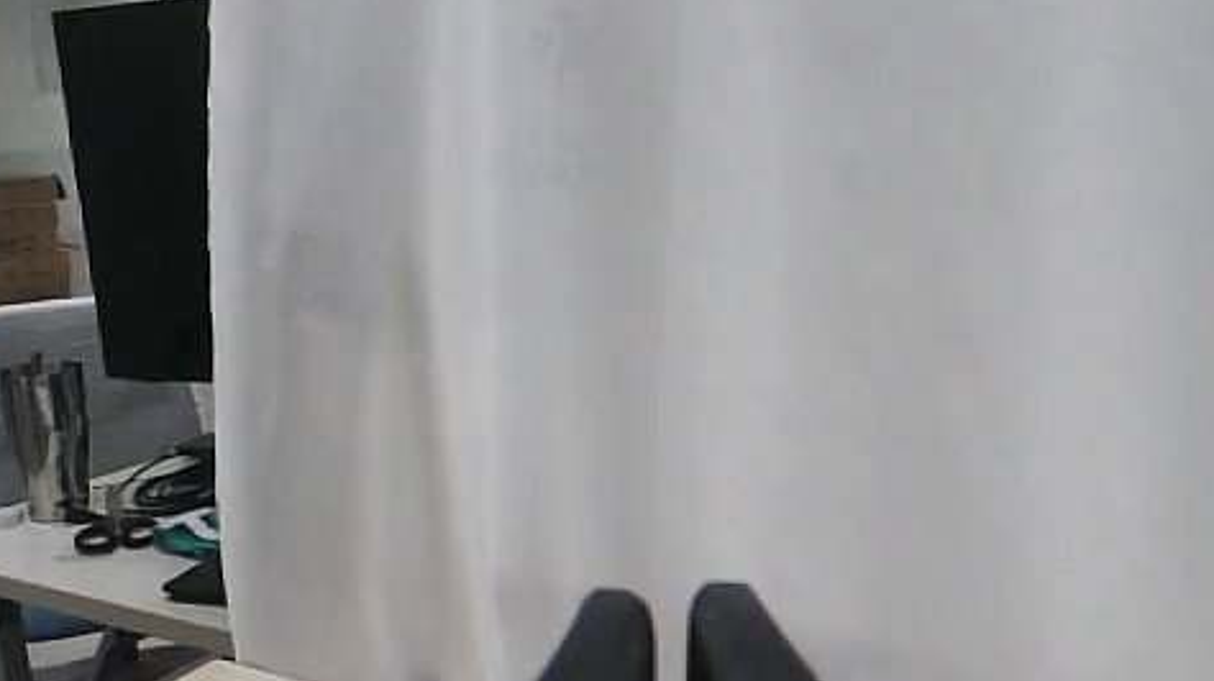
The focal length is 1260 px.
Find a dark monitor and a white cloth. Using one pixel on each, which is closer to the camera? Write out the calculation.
Dark monitor: pixel (131, 57), depth ≈ 129.5 cm
White cloth: pixel (900, 229), depth ≈ 70.6 cm
Compare the depths: 70.6 < 129.5
Closer: white cloth
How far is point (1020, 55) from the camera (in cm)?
65.9
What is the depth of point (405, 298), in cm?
87.7
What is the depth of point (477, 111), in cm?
82.8
